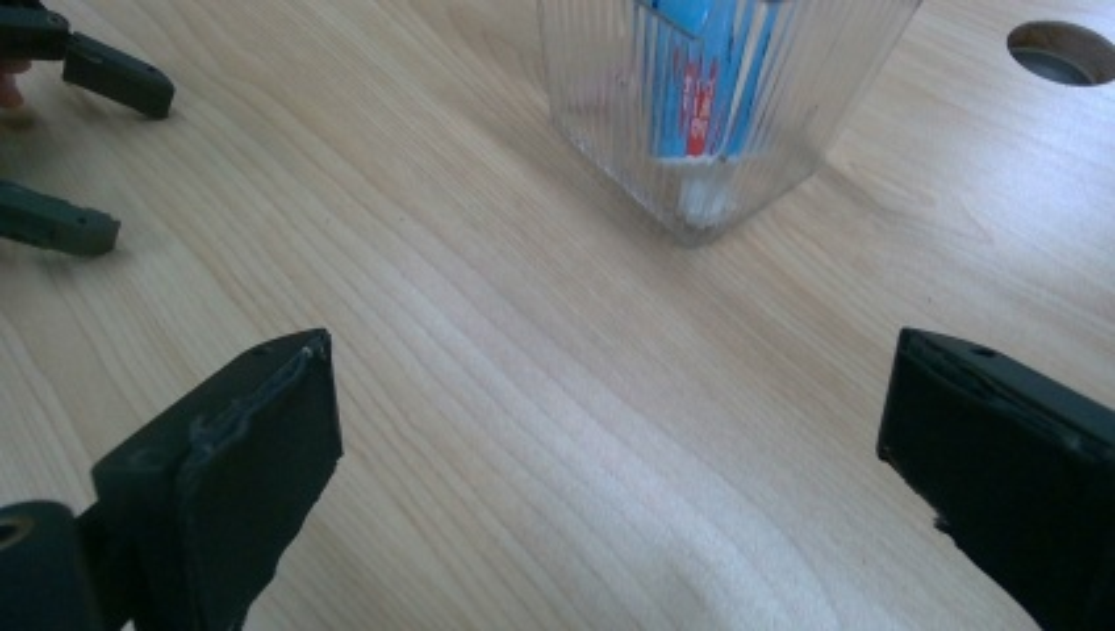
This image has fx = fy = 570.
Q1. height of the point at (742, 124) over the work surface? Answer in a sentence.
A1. Its height is 62 millimetres.

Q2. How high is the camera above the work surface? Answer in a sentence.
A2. It's 187 millimetres up.

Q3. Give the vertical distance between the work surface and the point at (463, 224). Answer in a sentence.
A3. It's 0 millimetres up.

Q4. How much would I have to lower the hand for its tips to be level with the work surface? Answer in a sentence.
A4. The tips are 86 millimetres up.

